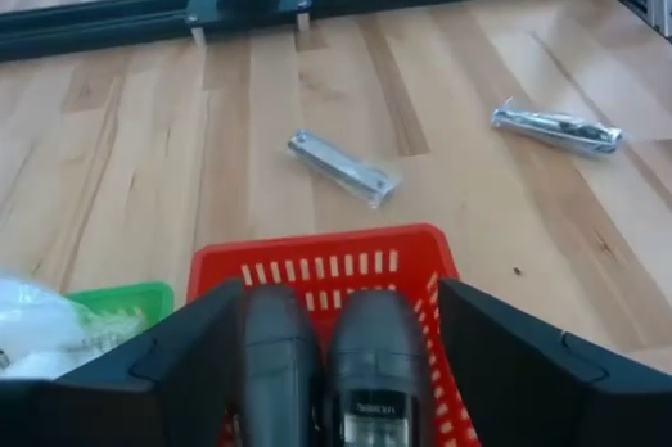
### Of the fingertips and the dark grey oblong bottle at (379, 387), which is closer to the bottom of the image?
the dark grey oblong bottle at (379, 387)

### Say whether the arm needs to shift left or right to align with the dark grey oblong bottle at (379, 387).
right

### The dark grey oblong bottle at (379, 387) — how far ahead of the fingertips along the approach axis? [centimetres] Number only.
3.2

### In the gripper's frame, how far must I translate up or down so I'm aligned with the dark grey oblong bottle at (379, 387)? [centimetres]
down: 6.0

